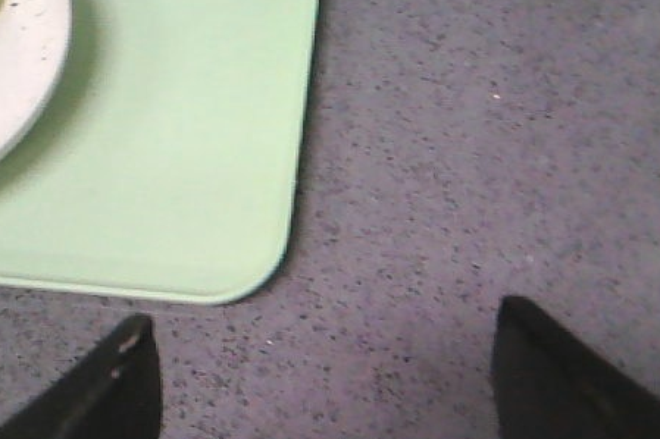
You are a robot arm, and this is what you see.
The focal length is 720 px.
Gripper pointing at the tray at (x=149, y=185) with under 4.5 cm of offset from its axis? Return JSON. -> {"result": false}
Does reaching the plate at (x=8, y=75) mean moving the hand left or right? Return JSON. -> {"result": "left"}
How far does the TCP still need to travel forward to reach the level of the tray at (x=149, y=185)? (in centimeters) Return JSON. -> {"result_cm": 22.4}
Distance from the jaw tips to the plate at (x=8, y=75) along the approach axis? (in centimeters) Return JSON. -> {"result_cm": 27.1}
